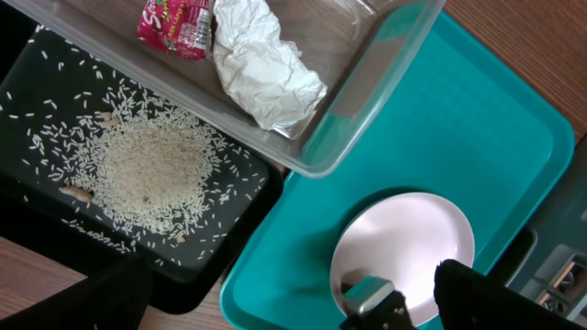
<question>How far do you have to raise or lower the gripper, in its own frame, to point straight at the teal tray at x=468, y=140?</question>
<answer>Down 0.057 metres.</answer>
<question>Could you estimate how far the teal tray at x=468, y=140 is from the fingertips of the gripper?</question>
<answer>0.341 metres.</answer>
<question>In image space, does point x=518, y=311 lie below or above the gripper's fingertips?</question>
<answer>Below.</answer>
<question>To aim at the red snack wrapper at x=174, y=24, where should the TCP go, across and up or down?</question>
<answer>Left 0.105 metres and up 0.070 metres.</answer>
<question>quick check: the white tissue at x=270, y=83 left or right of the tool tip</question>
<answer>Left.</answer>
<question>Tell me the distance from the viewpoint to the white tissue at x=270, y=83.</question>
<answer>0.255 metres.</answer>
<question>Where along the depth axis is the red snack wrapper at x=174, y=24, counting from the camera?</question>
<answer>0.258 metres.</answer>
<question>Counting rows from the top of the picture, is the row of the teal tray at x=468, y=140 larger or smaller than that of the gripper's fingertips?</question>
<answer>Smaller.</answer>
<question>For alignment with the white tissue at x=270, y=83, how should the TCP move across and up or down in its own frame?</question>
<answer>Left 0.021 metres and up 0.023 metres.</answer>
